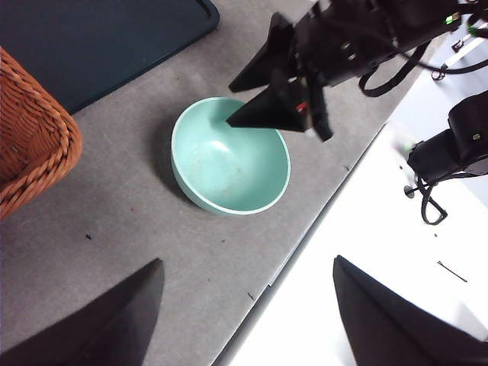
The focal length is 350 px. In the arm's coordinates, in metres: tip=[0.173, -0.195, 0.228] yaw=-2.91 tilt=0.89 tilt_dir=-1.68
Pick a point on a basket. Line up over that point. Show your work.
Basket: at (40, 135)
Spot straight below the gripper: (159, 321)
Offset right in the picture ≈ -0.112 m
Offset up in the picture ≈ 0.125 m
Picture right, in the arm's axes = (cos(yaw), sin(yaw)) = (cos(-2.91), sin(-2.91)) = (-0.973, -0.230)
Picture up, in the arm's axes = (-sin(yaw), cos(yaw)) = (0.230, -0.973)
Move = offset right × picture right + offset up × picture up = -0.112 × (-0.973, -0.230) + 0.125 × (0.230, -0.973) = (0.138, -0.096) m
Target = tip + move = (0.173, -0.195) + (0.138, -0.096) = (0.311, -0.291) m
Distance to move = √(0.138² + (-0.096)²) = 0.168 m
Already lined up (within 0.02 m)? 0.168 ≥ 0.02, so no
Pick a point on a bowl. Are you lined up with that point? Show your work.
Bowl: at (231, 169)
Spot straight below the gripper: (159, 321)
Offset right in the picture ≈ 0.056 m
Offset up in the picture ≈ 0.151 m
Picture right, in the arm's axes = (cos(yaw), sin(yaw)) = (cos(-2.91), sin(-2.91)) = (-0.973, -0.230)
Picture up, in the arm's axes = (-sin(yaw), cos(yaw)) = (0.230, -0.973)
Move = offset right × picture right + offset up × picture up = 0.056 × (-0.973, -0.230) + 0.151 × (0.230, -0.973) = (-0.020, -0.160) m
Target = tip + move = (0.173, -0.195) + (-0.020, -0.160) = (0.153, -0.355) m
Distance to move = √((-0.020)² + (-0.160)²) = 0.161 m
Lined up (within 0.02 m)? 0.161 ≥ 0.02, so no
